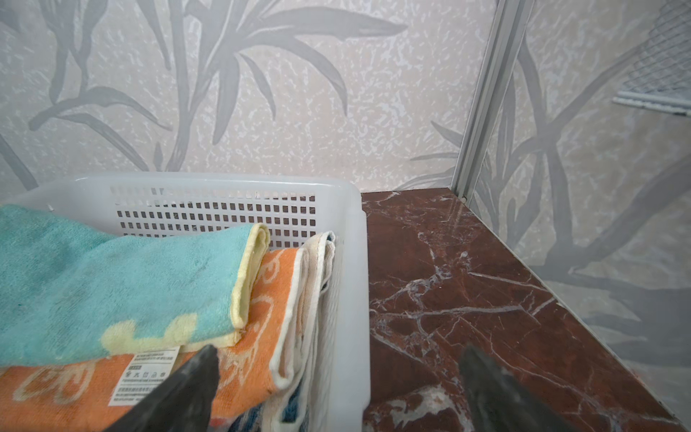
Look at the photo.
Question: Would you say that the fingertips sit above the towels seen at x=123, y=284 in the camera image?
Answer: no

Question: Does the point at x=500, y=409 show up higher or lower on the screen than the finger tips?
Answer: lower

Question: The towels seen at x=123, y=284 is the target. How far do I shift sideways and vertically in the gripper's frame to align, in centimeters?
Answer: left: 18.4 centimeters / down: 5.6 centimeters

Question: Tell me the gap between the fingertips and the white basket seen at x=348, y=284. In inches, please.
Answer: 2.5 inches

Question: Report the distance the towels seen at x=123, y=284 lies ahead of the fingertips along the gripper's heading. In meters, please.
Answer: 0.104 meters

